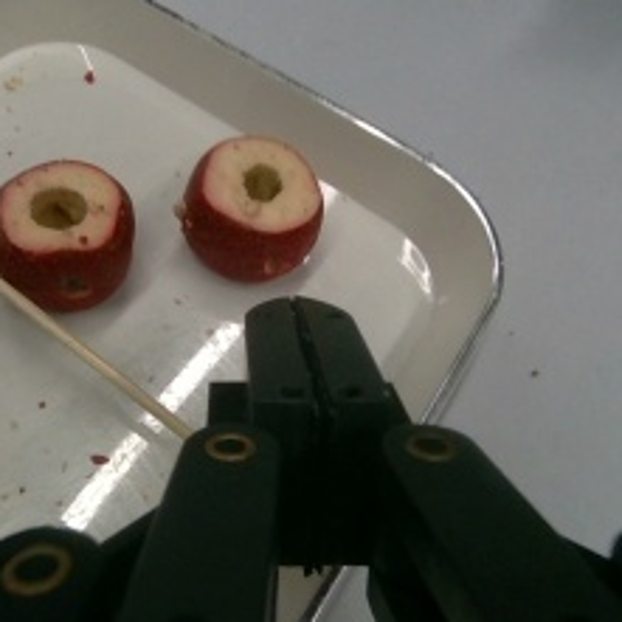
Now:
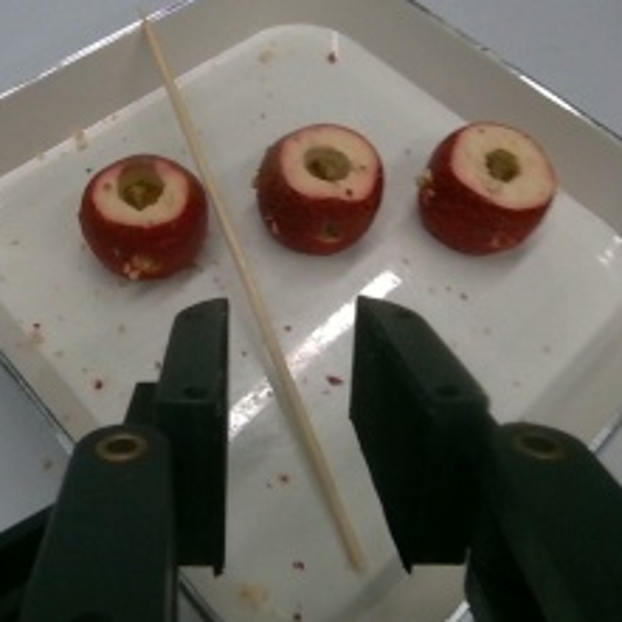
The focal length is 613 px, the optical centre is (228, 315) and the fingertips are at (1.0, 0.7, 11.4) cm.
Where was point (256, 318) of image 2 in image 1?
[4, 399]
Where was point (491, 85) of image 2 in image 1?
[258, 92]
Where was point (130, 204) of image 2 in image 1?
out of view
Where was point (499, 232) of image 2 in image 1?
[268, 257]
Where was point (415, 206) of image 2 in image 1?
[182, 237]
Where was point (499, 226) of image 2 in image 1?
[265, 252]
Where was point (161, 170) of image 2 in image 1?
out of view
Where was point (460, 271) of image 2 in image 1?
[240, 303]
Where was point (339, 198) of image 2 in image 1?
[71, 248]
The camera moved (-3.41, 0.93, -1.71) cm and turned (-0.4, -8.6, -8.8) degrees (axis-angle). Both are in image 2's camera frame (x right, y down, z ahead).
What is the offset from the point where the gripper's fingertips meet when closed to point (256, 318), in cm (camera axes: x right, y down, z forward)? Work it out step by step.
Same point in image 1: (4, 399)
Lens distortion: small
Without the rotation = (4, 399) rotated by (0.4, 8.6, 8.8) degrees = (94, 364)
Parallax in x = 94 − 256 = -162 px
Pixels from centre = 94 − 228 = -134 px
Depth = (focal length × move right − pixels from centre × move ahead) / parallax = (613 × (-3.41) − (-134) × (-1.71)) / (-162) = (-2090.33 − 229.14) / (-162) = -2319.47 / (-162) = 14.3 cm
Right of the camera = (x − centre x) × depth / focal length = (256 − 228) × 14.3 / 613 = 0.7 cm
Down from the camera = (y − centre y) × depth / focal length = (318 − 315) × 14.3 / 613 = 0.1 cm
Offset = (right, down, depth) − fingertips = (0.7, 0.1, 14.3) − (1.0, 0.7, 11.4) = (-0.3, -0.6, 2.9) cm
Between the fingers? no
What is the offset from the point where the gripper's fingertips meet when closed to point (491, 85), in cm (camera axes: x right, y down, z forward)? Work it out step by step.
Same point in image 1: (258, 92)
Lens distortion: small
Without the rotation = (258, 92) rotated by (0.4, 8.6, 8.8) degrees = (387, 96)
Parallax in x = 387 − 491 = -104 px
Pixels from centre = 387 − 228 = 159 px
Depth = (focal length × move right − pixels from centre × move ahead) / parallax = (613 × (-3.41) − 159 × (-1.71)) / (-104) = (-2090.33 − (-271.89)) / (-104) = -1818.44 / (-104) = 17.5 cm
Right of the camera = (x − centre x) × depth / focal length = (491 − 228) × 17.5 / 613 = 7.5 cm
Down from the camera = (y − centre y) × depth / focal length = (85 − 315) × 17.5 / 613 = -6.6 cm
Offset = (right, down, depth) − fingertips = (7.5, -6.6, 17.5) − (1.0, 0.7, 11.4) = (6.5, -7.3, 6.1) cm
Between the fingers? no
